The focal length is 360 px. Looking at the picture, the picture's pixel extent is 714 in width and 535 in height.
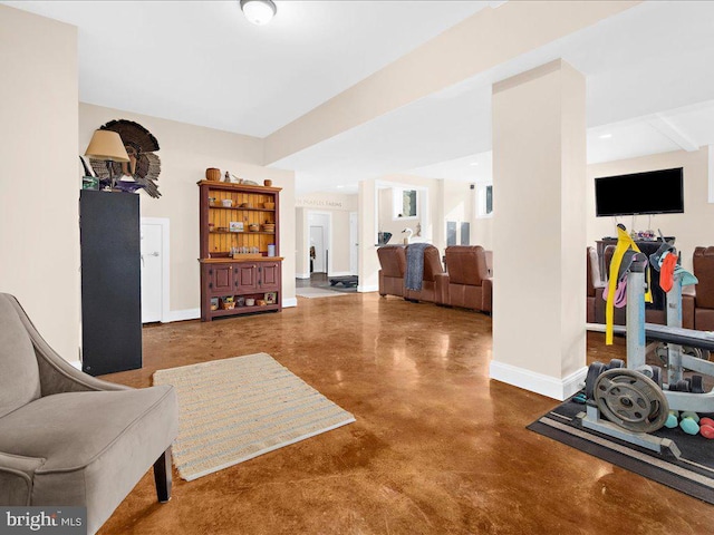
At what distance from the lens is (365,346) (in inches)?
144

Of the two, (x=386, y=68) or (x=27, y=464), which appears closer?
(x=27, y=464)

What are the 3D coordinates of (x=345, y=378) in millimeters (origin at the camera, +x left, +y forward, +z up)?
(90, 2754, -852)

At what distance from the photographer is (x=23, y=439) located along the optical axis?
104 centimetres

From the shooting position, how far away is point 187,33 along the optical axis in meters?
2.91

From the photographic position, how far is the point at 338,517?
1328mm

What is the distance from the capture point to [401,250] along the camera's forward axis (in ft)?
21.4

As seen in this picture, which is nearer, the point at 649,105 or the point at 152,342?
the point at 649,105

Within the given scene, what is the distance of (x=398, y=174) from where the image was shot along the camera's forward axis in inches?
328

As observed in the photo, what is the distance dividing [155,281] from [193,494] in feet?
12.9

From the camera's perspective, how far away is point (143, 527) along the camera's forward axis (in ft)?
4.21

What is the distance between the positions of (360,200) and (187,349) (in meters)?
5.25

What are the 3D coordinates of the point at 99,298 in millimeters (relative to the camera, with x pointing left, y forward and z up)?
(2034, 2840, -243)

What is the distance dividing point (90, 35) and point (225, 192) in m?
2.58

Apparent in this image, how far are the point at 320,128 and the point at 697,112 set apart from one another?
487 centimetres

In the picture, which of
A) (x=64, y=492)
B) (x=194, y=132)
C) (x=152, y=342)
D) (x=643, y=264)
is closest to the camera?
(x=64, y=492)

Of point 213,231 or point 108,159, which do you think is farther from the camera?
point 213,231

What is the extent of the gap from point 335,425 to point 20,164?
2767mm

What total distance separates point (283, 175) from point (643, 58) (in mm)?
4742

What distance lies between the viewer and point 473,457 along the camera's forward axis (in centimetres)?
171

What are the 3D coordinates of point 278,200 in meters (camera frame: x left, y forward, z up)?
(1.23, 5.62, 1.06)

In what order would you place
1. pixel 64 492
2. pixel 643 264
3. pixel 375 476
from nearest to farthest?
pixel 64 492, pixel 375 476, pixel 643 264

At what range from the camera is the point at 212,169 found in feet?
16.3
